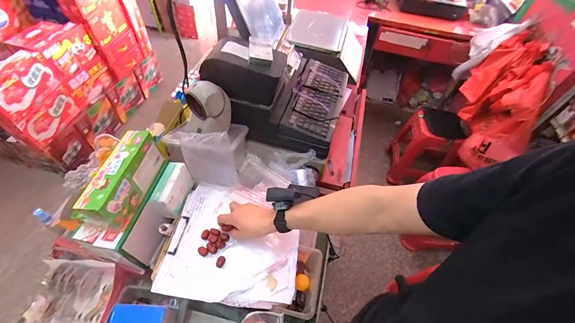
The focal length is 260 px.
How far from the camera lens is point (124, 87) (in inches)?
77.41

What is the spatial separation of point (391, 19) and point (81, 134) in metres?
2.271

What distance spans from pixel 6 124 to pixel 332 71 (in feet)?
5.427

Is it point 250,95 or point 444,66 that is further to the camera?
point 444,66

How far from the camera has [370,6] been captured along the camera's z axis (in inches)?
74.07

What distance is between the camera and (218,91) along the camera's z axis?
0.663 meters

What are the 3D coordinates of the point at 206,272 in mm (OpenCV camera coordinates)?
(-181, 249, 584)

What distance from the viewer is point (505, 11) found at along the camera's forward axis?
5.670 ft

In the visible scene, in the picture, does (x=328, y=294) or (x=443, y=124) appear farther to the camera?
(x=443, y=124)

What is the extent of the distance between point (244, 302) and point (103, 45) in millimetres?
1946

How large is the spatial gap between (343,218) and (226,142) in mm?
323

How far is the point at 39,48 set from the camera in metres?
1.396

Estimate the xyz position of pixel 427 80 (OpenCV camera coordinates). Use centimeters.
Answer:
(109.1, -63.3, 203.1)

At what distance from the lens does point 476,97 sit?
1.661 metres

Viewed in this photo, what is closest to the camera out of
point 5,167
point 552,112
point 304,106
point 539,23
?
point 304,106

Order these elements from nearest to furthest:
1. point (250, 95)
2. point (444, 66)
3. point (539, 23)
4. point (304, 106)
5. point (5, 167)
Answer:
1. point (250, 95)
2. point (304, 106)
3. point (539, 23)
4. point (5, 167)
5. point (444, 66)

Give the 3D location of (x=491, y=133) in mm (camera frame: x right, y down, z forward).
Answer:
(1050, -143, 1344)

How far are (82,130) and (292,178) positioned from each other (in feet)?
5.339

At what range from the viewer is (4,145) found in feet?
5.268

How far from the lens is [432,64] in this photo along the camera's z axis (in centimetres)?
185.9

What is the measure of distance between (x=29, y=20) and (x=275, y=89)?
1.872 m

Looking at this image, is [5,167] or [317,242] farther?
[5,167]

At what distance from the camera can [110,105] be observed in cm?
186.9
